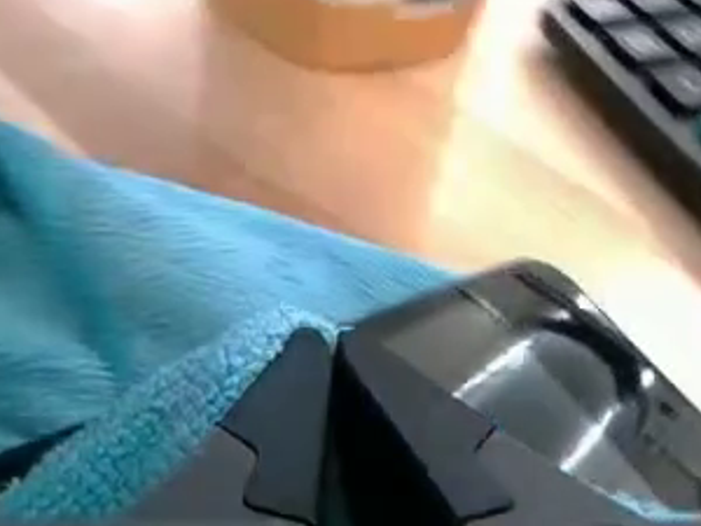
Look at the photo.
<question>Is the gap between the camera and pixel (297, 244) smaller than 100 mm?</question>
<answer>nope</answer>
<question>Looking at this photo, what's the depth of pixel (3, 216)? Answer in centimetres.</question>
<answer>Roughly 14.3 cm from the viewpoint.</answer>
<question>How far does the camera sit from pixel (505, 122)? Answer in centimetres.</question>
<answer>It's 20.3 cm away.</answer>
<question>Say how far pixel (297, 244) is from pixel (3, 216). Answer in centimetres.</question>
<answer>It's about 5.8 cm.</answer>
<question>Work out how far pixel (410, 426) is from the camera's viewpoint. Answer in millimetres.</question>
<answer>It's roughly 76 mm from the lens.</answer>
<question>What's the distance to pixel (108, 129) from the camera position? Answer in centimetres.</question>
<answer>Its depth is about 17.1 cm.</answer>
